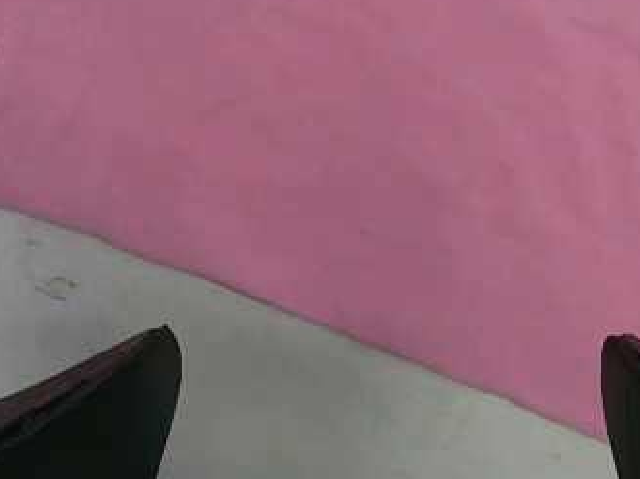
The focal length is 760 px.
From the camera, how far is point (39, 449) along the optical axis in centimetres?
10.0

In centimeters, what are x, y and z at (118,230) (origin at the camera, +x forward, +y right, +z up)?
(19.9, -5.0, 0.2)

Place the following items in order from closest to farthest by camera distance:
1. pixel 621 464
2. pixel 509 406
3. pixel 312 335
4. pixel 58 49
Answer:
pixel 621 464, pixel 58 49, pixel 312 335, pixel 509 406

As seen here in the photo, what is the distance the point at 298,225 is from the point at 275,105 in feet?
0.108

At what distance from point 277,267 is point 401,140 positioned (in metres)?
0.051

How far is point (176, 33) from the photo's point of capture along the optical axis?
7.88 inches

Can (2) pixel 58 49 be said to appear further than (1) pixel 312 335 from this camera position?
No

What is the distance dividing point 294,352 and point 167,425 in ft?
0.229

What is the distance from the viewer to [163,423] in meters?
0.146

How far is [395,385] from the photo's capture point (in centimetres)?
22.6

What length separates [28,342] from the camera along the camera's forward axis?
0.195 m

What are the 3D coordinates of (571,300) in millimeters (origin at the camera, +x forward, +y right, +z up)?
(243, 83, -20)

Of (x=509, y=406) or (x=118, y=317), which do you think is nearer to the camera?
(x=118, y=317)

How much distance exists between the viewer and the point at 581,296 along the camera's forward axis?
0.801 feet

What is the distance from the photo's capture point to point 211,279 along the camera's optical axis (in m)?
0.207

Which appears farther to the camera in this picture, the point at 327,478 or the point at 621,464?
the point at 327,478

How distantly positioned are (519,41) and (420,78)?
0.036 meters

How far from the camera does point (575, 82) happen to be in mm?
238

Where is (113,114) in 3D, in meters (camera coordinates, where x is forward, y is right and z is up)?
(0.197, -0.050, 0.031)

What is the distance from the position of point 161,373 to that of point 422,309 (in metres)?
0.102

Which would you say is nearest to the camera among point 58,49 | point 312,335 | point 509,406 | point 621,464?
point 621,464

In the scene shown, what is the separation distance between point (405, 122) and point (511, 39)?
4.5 cm

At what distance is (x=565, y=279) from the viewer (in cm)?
24.2
